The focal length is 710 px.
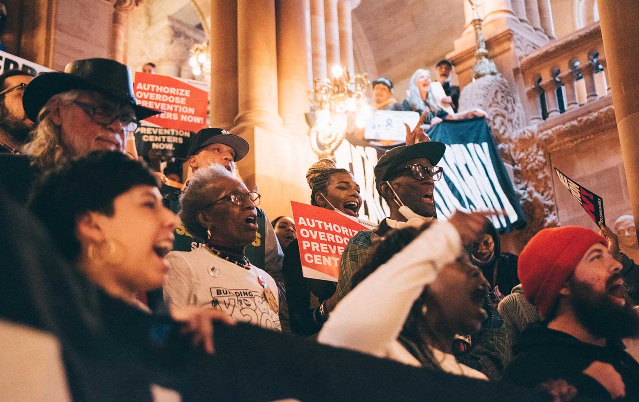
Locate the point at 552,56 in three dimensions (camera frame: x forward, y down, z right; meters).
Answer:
(11.38, -2.31, 3.73)

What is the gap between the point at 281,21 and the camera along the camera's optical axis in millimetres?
9883

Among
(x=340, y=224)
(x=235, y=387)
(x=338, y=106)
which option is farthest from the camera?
(x=338, y=106)

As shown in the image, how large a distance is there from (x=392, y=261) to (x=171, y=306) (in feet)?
3.52

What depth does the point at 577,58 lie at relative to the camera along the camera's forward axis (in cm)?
1095

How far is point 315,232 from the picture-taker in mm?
4715

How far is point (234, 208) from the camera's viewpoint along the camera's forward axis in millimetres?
3762

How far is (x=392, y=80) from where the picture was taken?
861 inches

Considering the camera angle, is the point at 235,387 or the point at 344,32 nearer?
the point at 235,387

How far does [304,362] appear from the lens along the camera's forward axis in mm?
1878

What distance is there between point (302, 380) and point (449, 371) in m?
0.65

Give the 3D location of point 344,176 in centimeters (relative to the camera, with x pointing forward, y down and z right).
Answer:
(538, -19, 19)

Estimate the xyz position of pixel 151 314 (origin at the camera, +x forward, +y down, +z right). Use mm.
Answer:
(1729, 277, -409)

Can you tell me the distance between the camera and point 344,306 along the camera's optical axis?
204 cm

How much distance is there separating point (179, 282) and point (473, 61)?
10.3 metres

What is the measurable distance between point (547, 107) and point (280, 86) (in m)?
4.60

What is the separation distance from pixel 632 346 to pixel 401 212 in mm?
1532

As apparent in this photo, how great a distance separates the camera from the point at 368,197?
9156 mm

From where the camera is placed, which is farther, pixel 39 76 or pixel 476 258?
pixel 476 258

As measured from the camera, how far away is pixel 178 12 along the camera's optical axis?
22.3m

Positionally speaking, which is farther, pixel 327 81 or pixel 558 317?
pixel 327 81

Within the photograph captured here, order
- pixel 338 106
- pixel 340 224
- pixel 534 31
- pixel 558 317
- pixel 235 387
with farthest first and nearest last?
pixel 534 31 > pixel 338 106 > pixel 340 224 > pixel 558 317 > pixel 235 387

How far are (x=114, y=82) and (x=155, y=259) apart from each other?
1.59 meters
